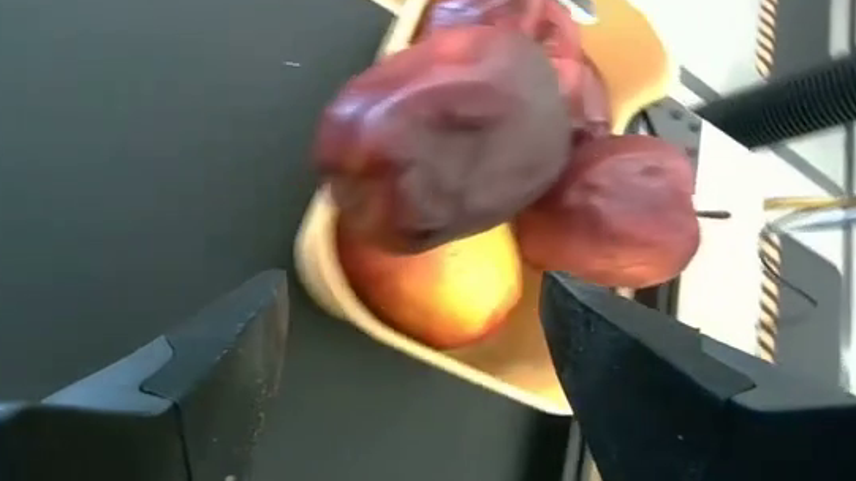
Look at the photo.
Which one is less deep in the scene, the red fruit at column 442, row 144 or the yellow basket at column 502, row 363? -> red fruit
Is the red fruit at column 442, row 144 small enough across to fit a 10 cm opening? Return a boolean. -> true
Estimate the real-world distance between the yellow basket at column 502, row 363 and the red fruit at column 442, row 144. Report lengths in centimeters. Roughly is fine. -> 12
